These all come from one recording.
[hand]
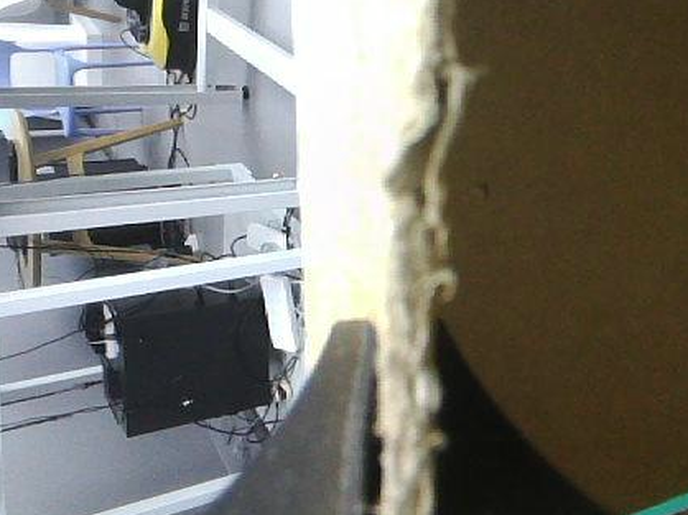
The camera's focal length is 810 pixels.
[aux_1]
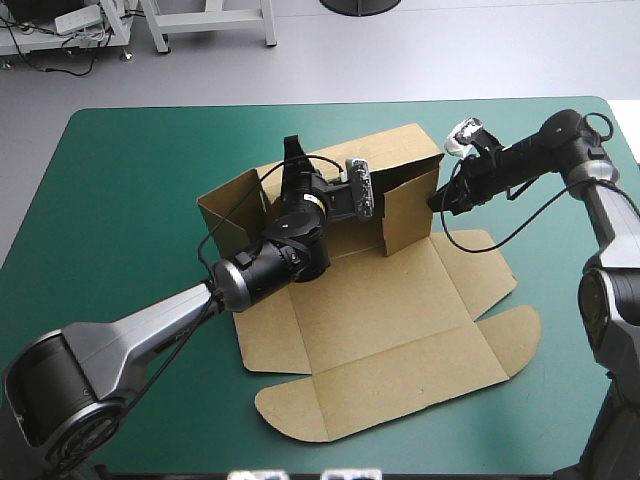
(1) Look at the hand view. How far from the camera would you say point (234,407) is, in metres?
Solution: 2.93 metres.
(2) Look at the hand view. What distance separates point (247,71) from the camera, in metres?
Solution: 3.51 metres.
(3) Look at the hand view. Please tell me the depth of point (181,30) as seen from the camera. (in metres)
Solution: 3.67 metres.
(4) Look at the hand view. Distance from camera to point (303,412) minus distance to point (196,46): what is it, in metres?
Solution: -3.55 metres.
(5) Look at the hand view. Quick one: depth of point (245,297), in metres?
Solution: 2.84 metres.
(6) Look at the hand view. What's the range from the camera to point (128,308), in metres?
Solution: 2.66 metres.
